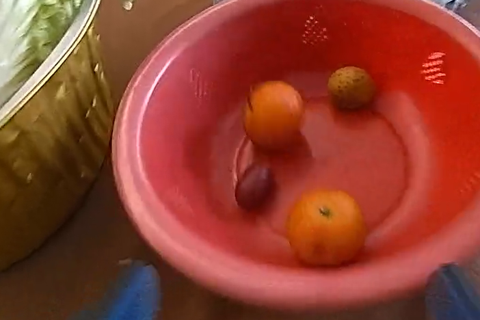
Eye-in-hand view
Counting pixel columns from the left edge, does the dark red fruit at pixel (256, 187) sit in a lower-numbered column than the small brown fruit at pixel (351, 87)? yes
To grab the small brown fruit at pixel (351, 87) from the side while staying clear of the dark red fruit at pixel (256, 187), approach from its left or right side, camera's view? right
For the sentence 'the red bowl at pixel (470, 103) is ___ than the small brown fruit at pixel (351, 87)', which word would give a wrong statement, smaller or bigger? smaller
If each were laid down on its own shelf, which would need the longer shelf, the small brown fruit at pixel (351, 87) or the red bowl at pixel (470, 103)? the red bowl
